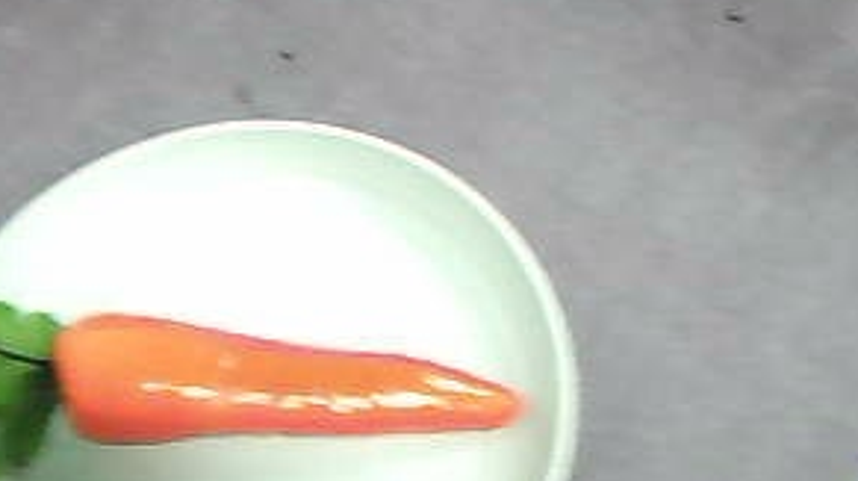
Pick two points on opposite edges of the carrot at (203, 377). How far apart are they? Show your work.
True size ≈ 12.5 cm
Endpoints: (54, 377), (476, 377)
Size in pixels = 476 − 54 = 422 px
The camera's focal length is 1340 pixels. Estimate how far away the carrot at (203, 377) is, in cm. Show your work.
Distance = focal length × true size / size in pixels = 1340 × 12.5 / 422 = 39.7 cm
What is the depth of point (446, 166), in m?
0.47
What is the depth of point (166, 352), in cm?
39.7
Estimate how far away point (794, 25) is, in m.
0.48
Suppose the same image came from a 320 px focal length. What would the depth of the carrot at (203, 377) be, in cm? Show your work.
Distance = focal length × true size / size in pixels = 320 × 12.5 / 422 = 9.5 cm
